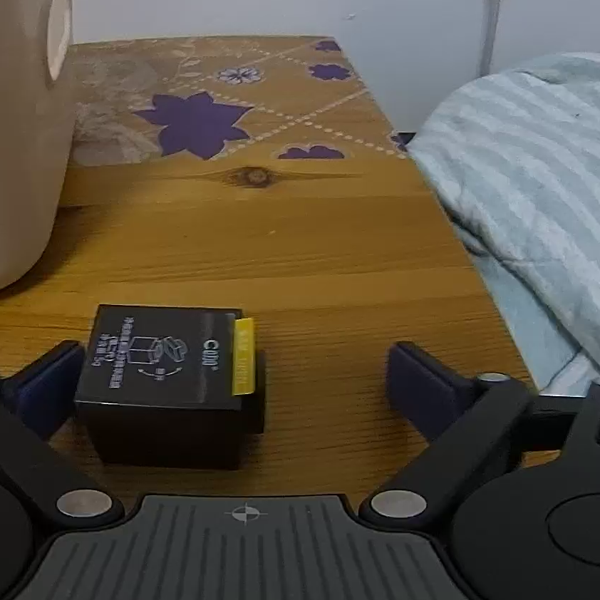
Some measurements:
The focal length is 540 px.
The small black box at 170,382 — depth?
0.112 m.

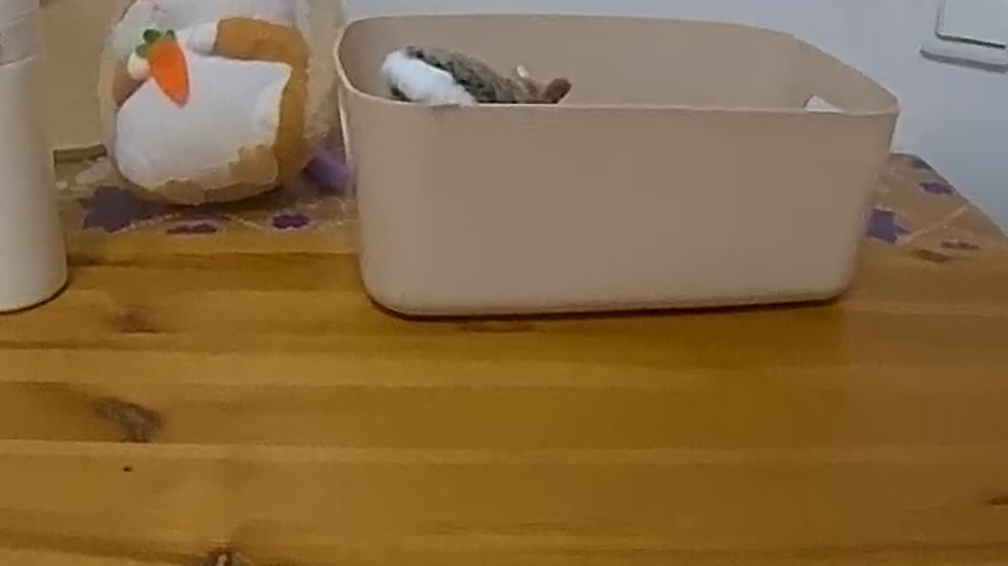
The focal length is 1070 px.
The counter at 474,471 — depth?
0.438 m.

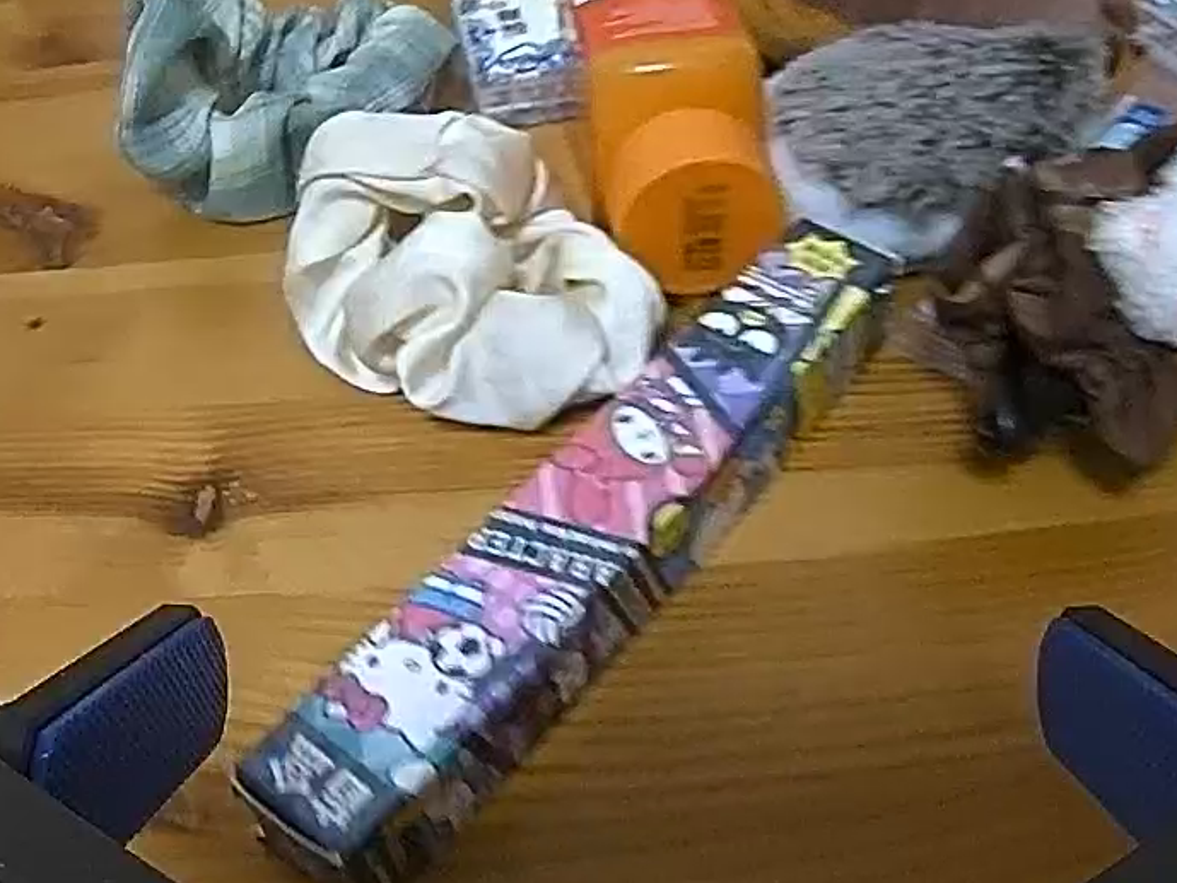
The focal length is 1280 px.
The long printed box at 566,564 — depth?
0.205 m.

